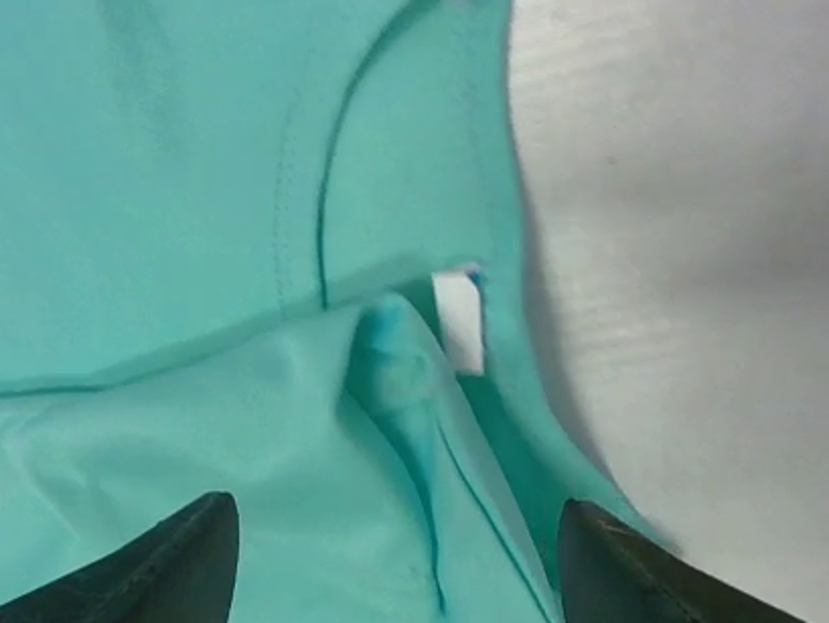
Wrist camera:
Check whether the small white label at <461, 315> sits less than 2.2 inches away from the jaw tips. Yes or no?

No.

